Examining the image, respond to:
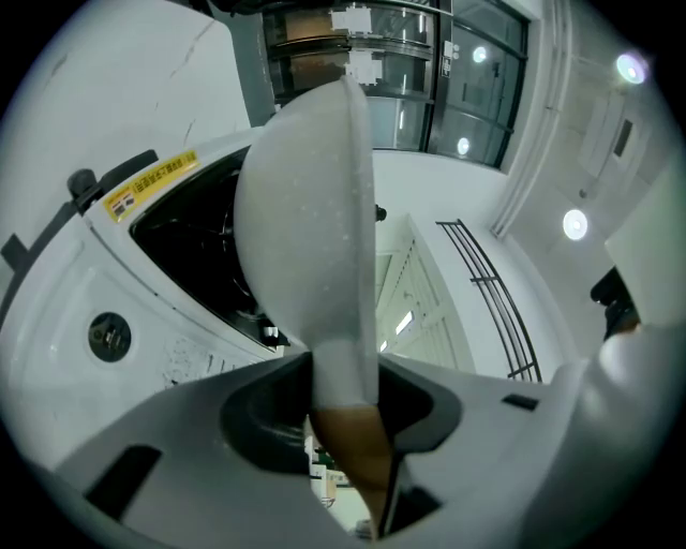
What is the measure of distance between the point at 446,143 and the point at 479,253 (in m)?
2.14

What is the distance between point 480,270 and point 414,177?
199.6 centimetres

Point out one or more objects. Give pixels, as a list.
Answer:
- stove (107, 301)
- handle (353, 441)

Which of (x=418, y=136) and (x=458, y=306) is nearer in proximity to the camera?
(x=458, y=306)

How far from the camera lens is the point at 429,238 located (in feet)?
8.45

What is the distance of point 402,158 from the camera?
2.20 metres

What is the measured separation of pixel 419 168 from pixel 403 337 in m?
3.80

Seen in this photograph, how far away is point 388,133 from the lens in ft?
6.92

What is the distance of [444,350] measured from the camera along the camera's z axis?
7.414ft

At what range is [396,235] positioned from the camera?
135.30 inches

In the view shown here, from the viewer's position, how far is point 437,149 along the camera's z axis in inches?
87.62

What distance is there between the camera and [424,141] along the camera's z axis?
212.8cm

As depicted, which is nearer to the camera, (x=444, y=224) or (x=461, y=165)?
(x=461, y=165)

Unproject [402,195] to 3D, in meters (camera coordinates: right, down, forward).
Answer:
(1.138, -1.457, 2.724)

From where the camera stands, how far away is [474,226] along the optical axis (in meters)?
3.10

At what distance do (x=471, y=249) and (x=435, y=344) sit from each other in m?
1.92

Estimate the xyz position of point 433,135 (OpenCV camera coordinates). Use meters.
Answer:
(1.554, -2.333, 2.003)

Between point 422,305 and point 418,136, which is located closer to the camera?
point 418,136
